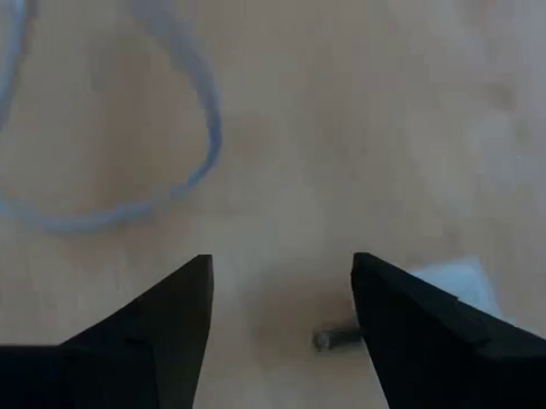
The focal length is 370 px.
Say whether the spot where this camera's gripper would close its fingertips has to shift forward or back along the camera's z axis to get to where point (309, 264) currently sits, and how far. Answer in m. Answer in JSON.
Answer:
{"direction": "forward", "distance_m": 0.043}

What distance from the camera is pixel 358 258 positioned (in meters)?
0.103

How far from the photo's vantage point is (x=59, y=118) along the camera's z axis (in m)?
0.186

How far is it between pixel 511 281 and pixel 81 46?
0.759 ft

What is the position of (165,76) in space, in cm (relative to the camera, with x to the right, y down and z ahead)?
(-5.4, -6.5, 18.1)

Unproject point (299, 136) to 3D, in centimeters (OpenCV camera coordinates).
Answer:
(1.2, -3.0, 16.5)

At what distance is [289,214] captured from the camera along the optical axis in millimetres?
158

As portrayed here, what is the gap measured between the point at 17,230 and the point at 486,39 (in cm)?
23.7

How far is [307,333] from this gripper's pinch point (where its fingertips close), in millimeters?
52

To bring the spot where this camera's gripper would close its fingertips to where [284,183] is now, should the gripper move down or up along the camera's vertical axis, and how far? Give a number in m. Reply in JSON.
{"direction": "up", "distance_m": 0.028}

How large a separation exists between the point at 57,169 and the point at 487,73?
0.205 m

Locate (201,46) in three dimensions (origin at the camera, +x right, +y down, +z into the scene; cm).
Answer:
(-3.6, -8.0, 18.1)

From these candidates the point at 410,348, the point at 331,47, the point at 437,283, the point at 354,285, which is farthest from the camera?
the point at 331,47

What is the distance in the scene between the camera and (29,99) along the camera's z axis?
191 millimetres

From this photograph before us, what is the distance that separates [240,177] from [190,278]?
0.086 meters

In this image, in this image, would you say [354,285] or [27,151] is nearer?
[354,285]

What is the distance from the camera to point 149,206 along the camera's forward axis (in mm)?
169

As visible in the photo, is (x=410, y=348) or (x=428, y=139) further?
(x=428, y=139)

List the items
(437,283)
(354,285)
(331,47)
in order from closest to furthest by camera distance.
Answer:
(354,285) → (437,283) → (331,47)

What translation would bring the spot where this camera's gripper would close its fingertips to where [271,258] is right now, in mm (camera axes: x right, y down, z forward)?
(-3, 4, 46)

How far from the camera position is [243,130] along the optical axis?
0.169m

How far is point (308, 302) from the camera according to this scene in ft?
0.492

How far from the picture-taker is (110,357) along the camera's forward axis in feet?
0.139

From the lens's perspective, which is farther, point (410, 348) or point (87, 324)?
point (87, 324)

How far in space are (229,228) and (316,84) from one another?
0.076 m

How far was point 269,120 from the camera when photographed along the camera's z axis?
0.168 metres

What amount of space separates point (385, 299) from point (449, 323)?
1.9 cm
